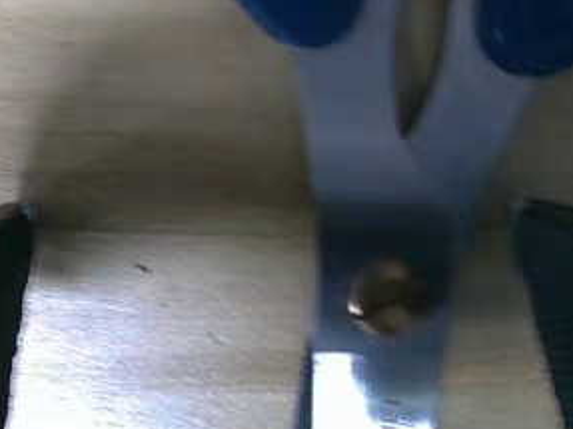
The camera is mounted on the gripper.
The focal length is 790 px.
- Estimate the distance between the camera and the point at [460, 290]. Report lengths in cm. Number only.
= 10.6
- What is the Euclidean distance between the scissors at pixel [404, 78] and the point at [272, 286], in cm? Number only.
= 3.2
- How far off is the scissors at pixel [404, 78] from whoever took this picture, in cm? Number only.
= 9.7
